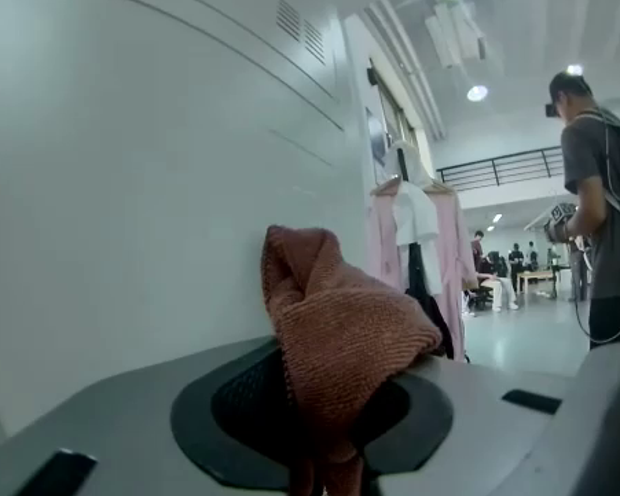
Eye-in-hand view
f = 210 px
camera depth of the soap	no soap visible
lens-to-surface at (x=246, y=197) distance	3.7 in
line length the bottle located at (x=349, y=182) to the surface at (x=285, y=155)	not in the image
